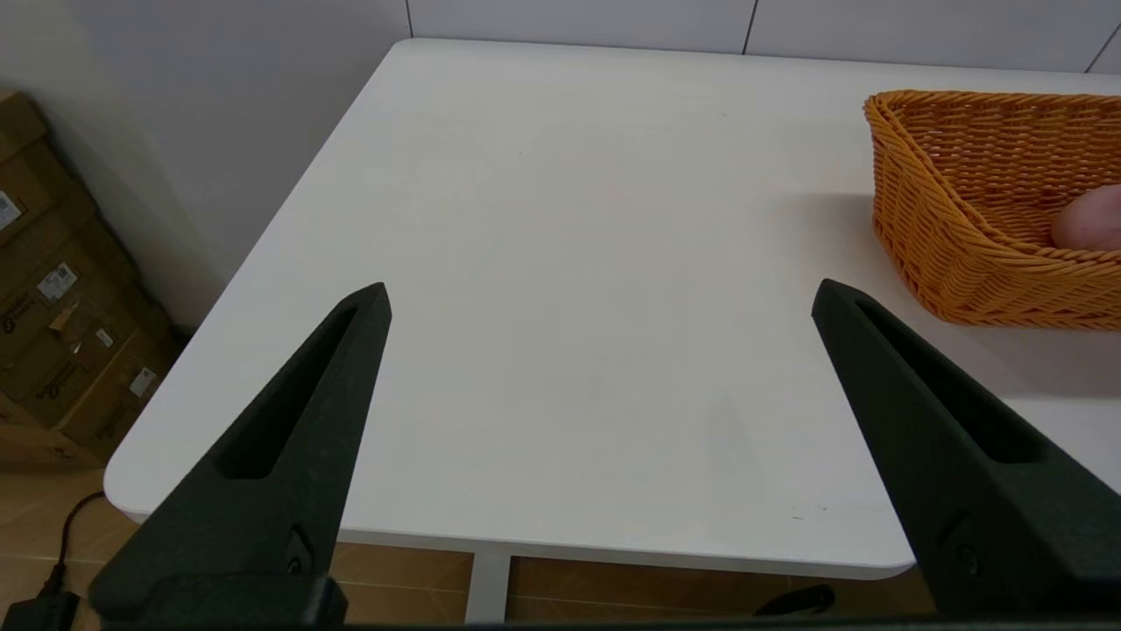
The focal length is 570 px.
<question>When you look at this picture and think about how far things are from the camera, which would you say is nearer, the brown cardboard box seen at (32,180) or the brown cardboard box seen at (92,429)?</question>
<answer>brown cardboard box seen at (32,180)</answer>
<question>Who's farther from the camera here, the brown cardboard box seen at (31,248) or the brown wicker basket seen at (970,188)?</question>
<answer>brown cardboard box</answer>
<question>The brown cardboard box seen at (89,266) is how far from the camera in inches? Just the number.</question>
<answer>38.7</answer>
